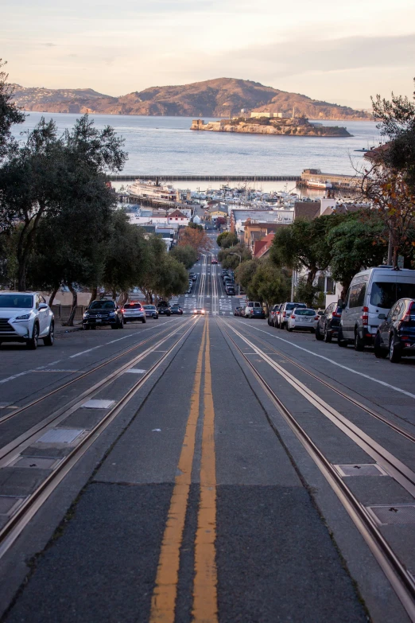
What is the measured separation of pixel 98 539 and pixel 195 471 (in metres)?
1.86

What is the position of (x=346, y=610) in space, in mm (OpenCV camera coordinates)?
(761, 1640, 3883)

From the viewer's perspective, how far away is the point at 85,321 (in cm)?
3588

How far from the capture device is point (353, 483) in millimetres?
6273

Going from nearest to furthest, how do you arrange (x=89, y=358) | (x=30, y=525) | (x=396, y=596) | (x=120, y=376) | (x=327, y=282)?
1. (x=396, y=596)
2. (x=30, y=525)
3. (x=120, y=376)
4. (x=89, y=358)
5. (x=327, y=282)

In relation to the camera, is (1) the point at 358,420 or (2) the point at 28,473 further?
(1) the point at 358,420

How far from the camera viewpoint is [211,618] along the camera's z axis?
3746 mm

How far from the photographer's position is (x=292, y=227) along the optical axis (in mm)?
56188

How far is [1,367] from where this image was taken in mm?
15219

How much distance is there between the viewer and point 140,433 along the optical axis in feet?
27.1

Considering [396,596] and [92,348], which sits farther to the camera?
[92,348]

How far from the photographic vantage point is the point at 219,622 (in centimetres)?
371

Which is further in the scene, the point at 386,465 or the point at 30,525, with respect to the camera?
the point at 386,465

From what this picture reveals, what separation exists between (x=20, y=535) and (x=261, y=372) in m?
10.2

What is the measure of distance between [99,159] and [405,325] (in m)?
18.3

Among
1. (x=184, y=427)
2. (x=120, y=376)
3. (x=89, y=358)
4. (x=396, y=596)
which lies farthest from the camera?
(x=89, y=358)

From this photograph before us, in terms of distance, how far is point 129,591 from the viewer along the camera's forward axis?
4.03 meters

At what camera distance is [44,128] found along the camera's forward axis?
28969 millimetres

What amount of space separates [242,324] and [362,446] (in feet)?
134

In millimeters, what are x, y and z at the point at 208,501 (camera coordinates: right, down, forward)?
(10, 1516, 5648)

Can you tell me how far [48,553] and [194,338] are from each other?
22173 millimetres

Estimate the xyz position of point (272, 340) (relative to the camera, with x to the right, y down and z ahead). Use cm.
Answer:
(249, 113, 2722)

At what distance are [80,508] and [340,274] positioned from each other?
33518mm
